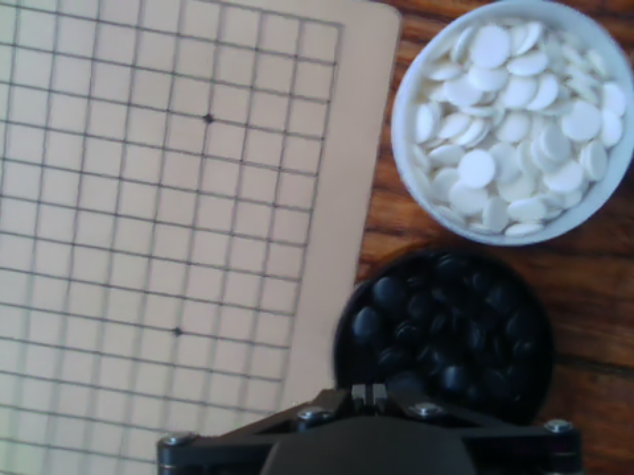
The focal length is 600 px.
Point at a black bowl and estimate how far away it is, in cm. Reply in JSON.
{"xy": [451, 331], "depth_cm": 34.6}
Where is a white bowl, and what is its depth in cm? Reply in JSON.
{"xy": [575, 218], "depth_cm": 33.2}
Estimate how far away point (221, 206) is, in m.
0.369
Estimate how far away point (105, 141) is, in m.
0.361
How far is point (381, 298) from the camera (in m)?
0.337
